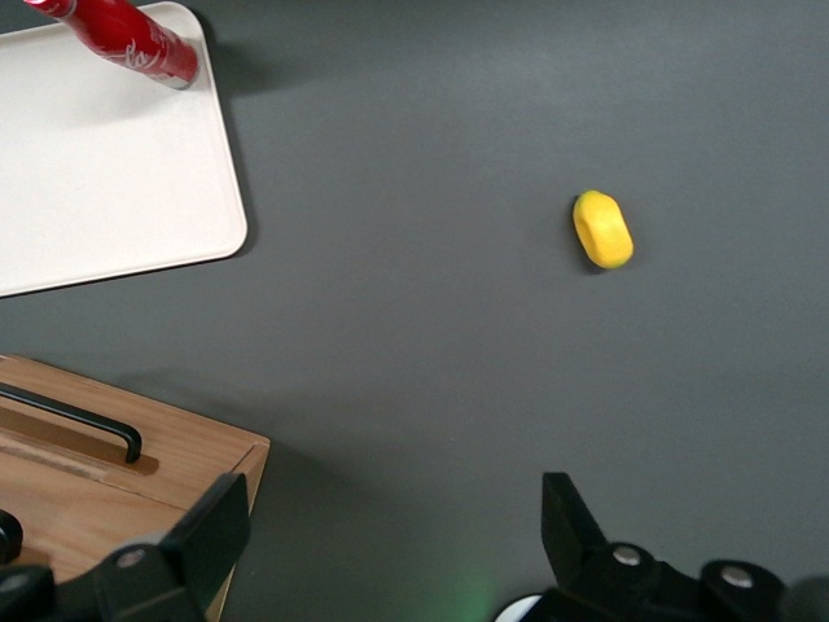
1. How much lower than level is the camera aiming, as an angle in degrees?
79
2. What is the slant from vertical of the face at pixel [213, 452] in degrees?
1
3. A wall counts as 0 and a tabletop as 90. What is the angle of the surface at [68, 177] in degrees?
90
